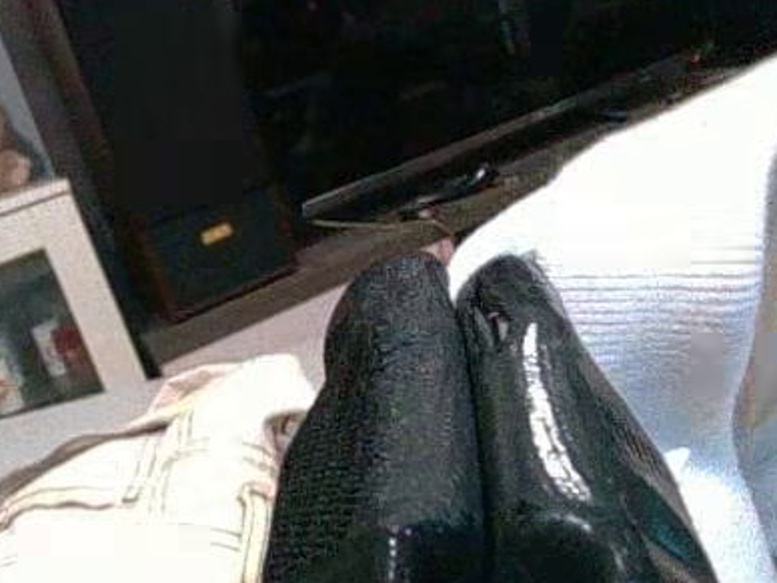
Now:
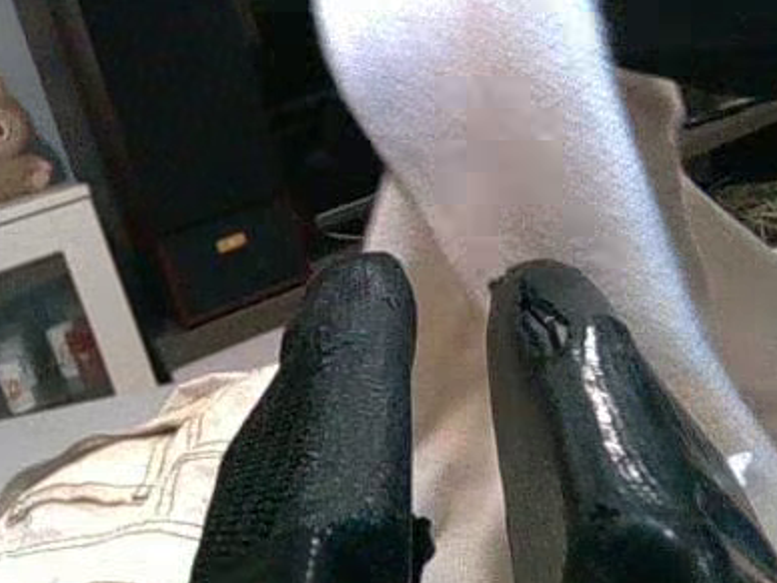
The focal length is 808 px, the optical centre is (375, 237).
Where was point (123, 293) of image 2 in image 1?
[108, 288]
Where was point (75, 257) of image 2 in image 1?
[57, 254]
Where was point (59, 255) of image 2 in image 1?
[41, 252]
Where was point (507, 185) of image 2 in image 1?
moved
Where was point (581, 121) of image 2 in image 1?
moved
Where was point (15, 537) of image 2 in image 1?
out of view
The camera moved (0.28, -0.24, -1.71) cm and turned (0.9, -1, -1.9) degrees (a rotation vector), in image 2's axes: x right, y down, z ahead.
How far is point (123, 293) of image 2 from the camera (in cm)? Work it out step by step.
Match in image 1: (108, 288)
Lens distortion: small
With the camera's turn undone = (108, 288) rotated by (-0.9, 1, 1.9) degrees = (122, 292)
Shift in x = 122 - 123 = -1 px, too small to triangulate
Depth by eye ≈ 127.2 cm
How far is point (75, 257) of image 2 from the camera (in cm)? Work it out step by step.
Match in image 1: (57, 254)
Lens distortion: small
With the camera's turn undone = (57, 254) rotated by (-0.9, 1, 1.9) degrees = (72, 256)
Shift in x = 72 - 75 = -3 px, too small to triangulate
Depth by eye ≈ 122.4 cm
